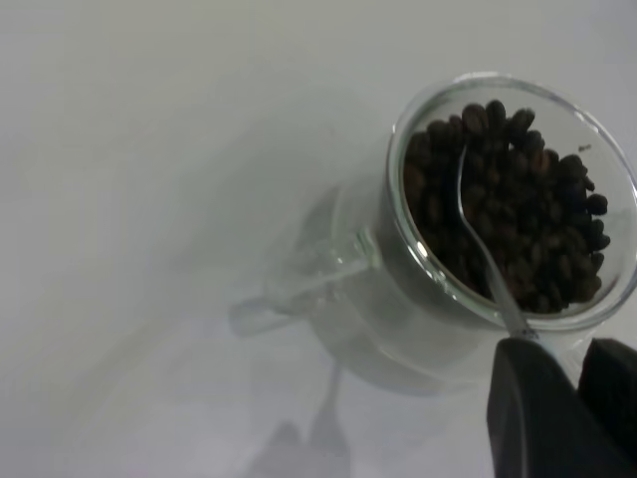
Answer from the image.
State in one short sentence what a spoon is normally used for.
A spoon is normally used for scooping, stirring or eating food.
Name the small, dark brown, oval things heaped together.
Coffee beans
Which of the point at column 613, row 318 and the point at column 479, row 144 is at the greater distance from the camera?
point at column 613, row 318
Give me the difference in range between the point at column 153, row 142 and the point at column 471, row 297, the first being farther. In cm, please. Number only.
8.1
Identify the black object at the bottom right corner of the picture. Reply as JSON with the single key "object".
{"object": "gripper fingers"}
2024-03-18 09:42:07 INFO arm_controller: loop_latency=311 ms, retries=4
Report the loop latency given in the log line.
311 ms
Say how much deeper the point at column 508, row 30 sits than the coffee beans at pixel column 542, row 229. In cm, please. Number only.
13.6
